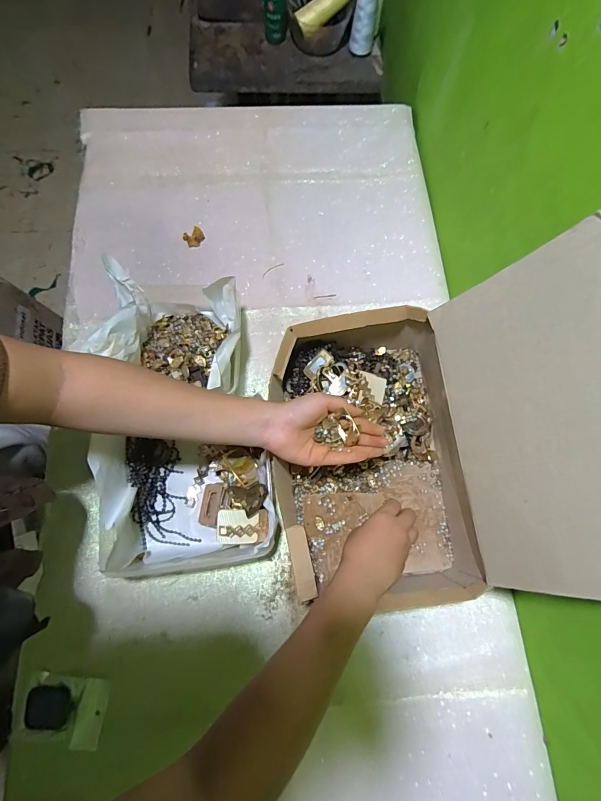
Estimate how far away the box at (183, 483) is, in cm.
49.6
